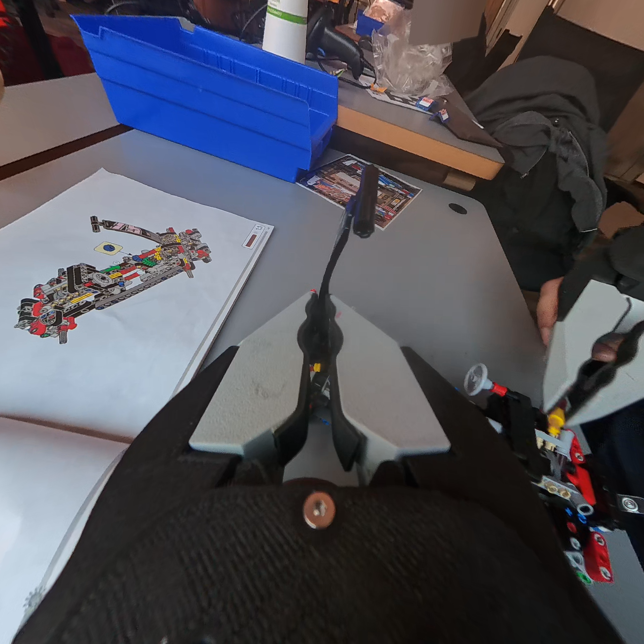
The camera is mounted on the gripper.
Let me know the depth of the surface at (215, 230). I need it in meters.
0.283 meters.
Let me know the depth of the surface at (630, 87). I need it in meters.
0.903 meters.
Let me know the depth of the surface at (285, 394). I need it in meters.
0.077 meters.
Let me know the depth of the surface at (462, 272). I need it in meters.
0.356 meters.
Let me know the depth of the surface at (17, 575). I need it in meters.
0.094 meters.
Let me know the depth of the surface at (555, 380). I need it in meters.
0.181 meters.
